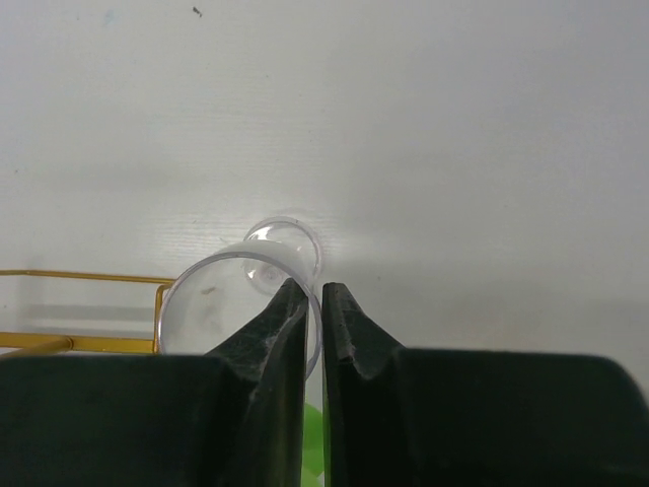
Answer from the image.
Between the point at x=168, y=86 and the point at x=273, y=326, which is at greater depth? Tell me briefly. My answer is the point at x=168, y=86.
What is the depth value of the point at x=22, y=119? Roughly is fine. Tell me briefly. I'd say 0.37 m.
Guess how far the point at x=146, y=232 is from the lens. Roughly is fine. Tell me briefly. 0.36 m from the camera.
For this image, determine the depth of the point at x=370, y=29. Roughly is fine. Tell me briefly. Close to 0.37 m.
